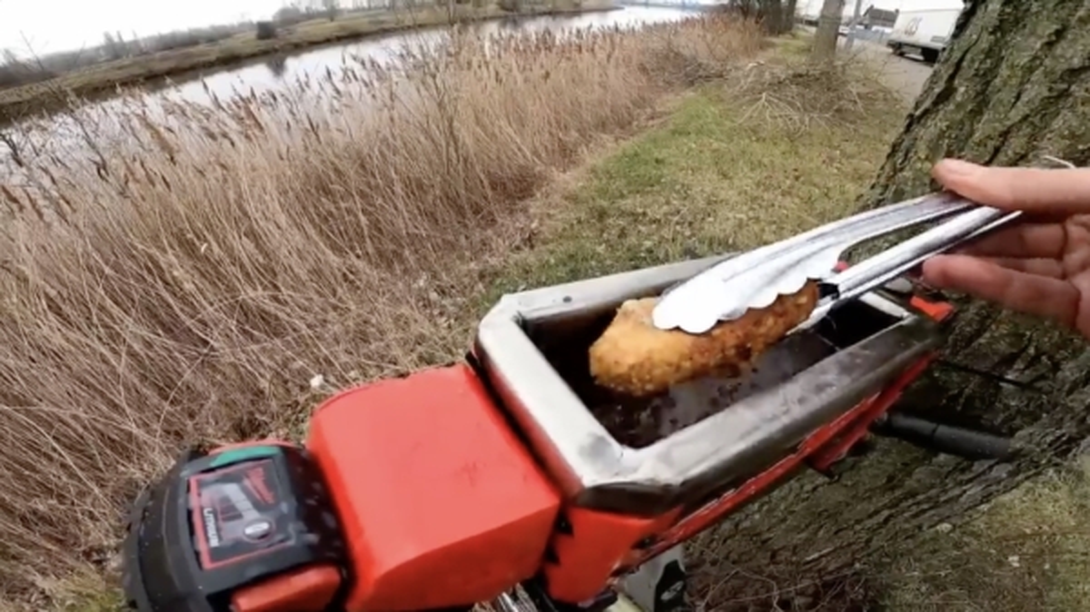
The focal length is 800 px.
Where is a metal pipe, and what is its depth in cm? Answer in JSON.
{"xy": [943, 438], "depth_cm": 52.6}
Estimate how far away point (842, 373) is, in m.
0.430
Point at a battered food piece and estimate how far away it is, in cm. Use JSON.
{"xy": [687, 353], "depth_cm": 40.9}
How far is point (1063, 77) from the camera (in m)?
0.488
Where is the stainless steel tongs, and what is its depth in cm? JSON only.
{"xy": [820, 262], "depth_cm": 42.2}
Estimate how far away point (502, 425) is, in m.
0.392
